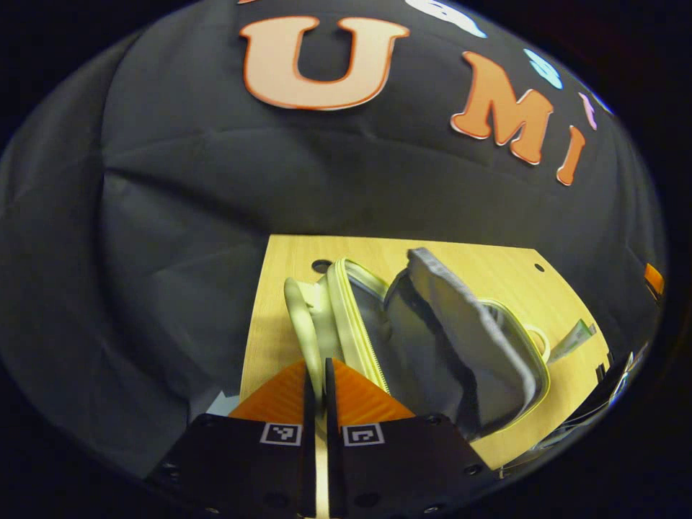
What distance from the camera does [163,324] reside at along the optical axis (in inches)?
19.71

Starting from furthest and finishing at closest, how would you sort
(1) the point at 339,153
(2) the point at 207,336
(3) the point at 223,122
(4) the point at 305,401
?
(2) the point at 207,336 → (1) the point at 339,153 → (3) the point at 223,122 → (4) the point at 305,401

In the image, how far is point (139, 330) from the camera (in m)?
0.421

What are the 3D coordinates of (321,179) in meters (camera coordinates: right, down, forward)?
(-0.053, -0.212, 0.510)

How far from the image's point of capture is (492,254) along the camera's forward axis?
0.745 metres

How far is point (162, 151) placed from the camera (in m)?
0.325

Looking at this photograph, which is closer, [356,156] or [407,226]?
[356,156]

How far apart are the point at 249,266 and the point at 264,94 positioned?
0.489 m

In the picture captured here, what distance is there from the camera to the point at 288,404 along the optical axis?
3.09 inches

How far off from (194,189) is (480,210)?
31.52 inches

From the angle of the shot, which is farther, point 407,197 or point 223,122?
point 407,197

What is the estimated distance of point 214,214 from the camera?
491mm

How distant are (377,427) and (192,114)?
57.0 cm

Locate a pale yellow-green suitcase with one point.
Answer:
(507, 360)

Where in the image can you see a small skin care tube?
[571,339]

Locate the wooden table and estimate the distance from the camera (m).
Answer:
[271,339], 0.388 m

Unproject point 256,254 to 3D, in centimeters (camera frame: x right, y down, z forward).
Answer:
(-24.0, -1.5, 59.0)

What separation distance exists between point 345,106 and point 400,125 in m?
0.128

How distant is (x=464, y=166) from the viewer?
1.663ft

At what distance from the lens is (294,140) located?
419mm
